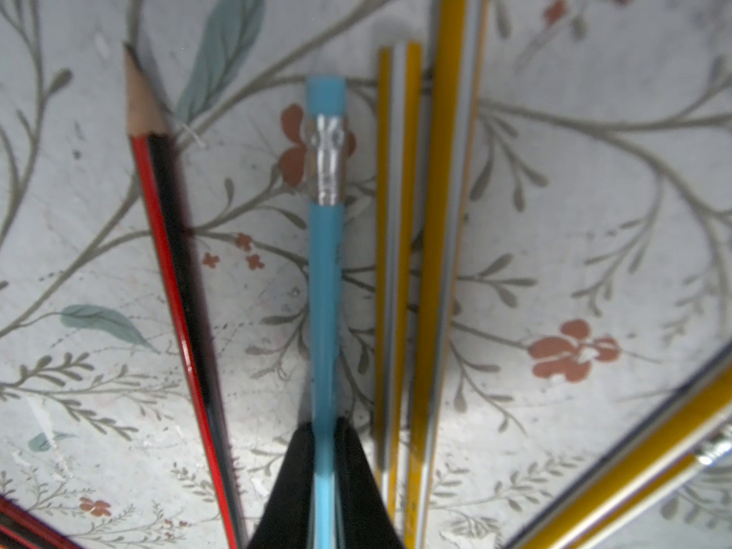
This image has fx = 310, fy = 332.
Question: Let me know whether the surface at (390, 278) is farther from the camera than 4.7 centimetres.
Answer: Yep.

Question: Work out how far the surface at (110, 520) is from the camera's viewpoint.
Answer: 12.1 centimetres.

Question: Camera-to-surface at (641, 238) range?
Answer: 7.0 centimetres.

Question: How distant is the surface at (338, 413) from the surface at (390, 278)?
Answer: 4.5 centimetres.

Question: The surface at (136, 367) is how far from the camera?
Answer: 8.4 centimetres.

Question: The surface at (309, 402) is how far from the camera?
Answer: 9.0 centimetres.

